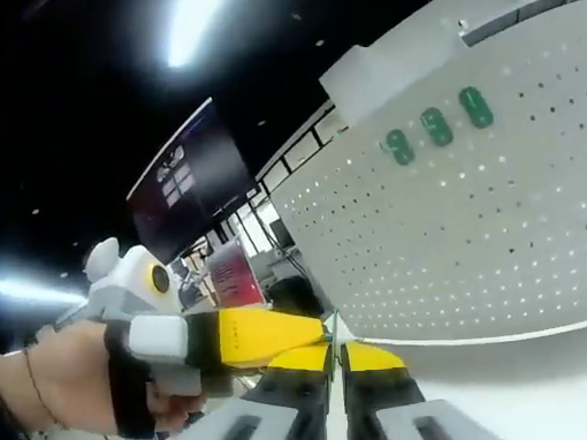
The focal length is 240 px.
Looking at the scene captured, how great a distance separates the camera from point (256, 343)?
3.85 inches

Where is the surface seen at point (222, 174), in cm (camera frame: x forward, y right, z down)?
(67.9, -20.7, -13.1)

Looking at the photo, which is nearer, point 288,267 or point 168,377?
point 168,377

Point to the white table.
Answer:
(559, 408)

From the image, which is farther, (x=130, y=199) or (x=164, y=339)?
(x=130, y=199)

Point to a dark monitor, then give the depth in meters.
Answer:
(187, 187), 0.739 meters

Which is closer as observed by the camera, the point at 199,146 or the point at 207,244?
the point at 199,146

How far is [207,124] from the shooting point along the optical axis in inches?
26.68

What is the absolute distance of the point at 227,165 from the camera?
66.8cm

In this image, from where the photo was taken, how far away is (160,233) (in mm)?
828

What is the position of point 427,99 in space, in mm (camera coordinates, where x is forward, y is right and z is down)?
(208, 137, -132)

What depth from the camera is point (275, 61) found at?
2.274m

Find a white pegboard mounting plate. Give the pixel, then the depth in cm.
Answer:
(513, 222), 18.1 cm

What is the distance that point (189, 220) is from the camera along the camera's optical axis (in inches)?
29.95

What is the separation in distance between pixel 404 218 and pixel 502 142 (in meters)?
0.159

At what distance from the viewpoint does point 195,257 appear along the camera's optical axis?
479.3 cm

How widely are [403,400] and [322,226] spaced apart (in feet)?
1.199

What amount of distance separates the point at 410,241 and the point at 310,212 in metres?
0.184

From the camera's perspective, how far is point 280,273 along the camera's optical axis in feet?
10.167

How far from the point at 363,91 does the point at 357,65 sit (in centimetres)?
36.7
